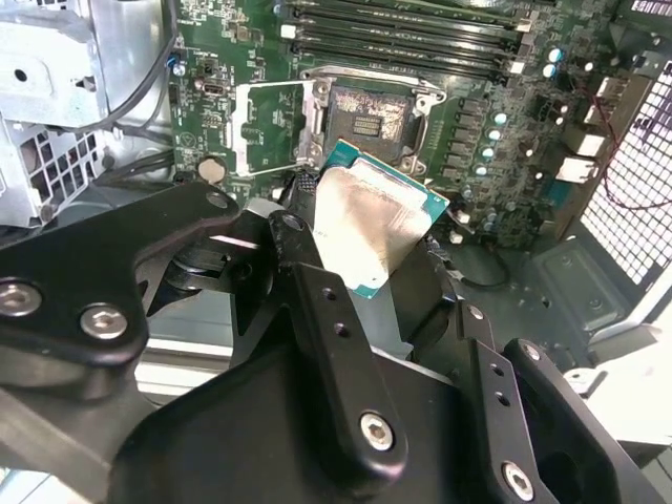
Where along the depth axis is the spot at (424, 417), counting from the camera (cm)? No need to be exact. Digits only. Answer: 8
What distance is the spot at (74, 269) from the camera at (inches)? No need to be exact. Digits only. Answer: 3
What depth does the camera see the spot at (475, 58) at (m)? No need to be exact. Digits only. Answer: 0.27
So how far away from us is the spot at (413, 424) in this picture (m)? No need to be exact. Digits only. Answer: 0.07
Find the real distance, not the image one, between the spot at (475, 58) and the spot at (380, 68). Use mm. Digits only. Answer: 63
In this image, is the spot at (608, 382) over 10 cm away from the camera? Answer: yes
